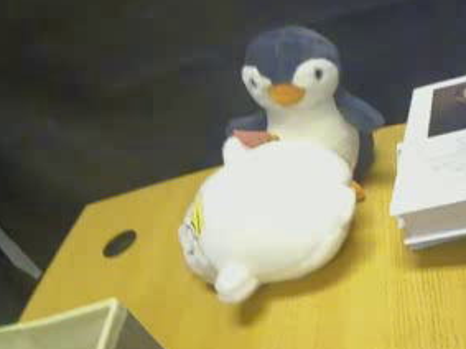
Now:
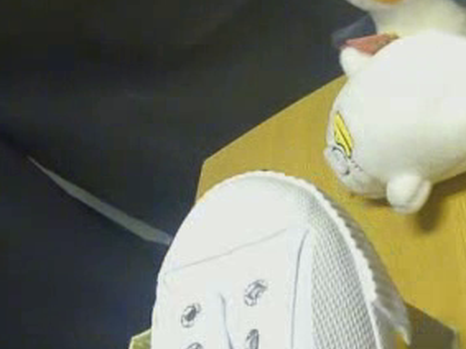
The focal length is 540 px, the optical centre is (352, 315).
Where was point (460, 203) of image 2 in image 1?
[281, 305]
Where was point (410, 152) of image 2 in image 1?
[247, 248]
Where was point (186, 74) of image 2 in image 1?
[101, 117]
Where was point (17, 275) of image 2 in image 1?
out of view
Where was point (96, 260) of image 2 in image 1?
out of view
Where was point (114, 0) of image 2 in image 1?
[70, 27]
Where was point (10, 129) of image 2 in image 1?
out of view
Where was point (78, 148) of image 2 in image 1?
out of view
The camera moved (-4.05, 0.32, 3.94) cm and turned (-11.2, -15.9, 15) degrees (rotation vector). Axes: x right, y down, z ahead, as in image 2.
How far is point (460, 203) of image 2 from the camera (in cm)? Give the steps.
Match in image 1: (281, 305)
Lens distortion: too large to triangulate
Estimated depth ≈ 46.7 cm
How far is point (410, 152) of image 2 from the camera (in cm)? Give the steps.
Match in image 1: (247, 248)
Lens distortion: too large to triangulate
Estimated depth ≈ 42.8 cm
